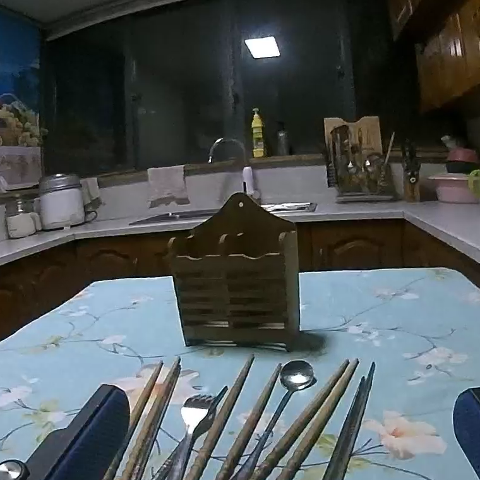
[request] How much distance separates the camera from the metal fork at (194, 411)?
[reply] 33.5 cm
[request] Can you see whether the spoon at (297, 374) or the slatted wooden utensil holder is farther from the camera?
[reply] the slatted wooden utensil holder
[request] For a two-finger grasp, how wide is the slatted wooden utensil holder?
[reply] 15.6 cm
